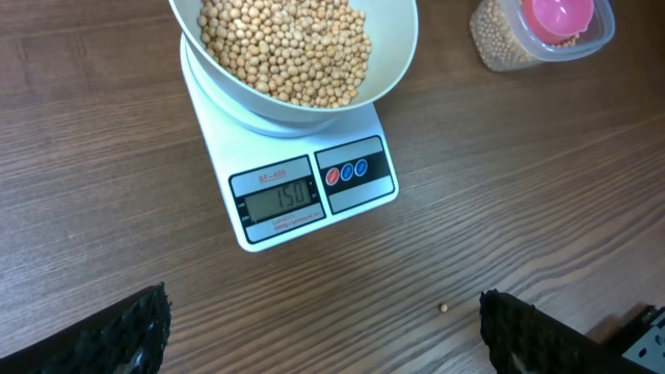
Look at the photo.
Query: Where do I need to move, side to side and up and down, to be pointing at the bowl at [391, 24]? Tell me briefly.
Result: Slide 4.5 cm to the right and 7.1 cm up.
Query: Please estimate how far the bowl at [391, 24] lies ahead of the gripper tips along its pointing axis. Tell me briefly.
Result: About 22.0 cm, forward only.
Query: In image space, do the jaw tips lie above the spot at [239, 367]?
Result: Yes.
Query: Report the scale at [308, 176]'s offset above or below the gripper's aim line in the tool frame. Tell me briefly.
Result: The gripper should go 4.2 cm down.
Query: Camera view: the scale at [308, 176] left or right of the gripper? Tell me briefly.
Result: Pretty sure it's left.
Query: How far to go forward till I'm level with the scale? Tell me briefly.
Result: Around 18.4 cm to go.
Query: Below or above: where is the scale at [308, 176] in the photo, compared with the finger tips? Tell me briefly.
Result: In the photo, the scale at [308, 176] is above the finger tips.
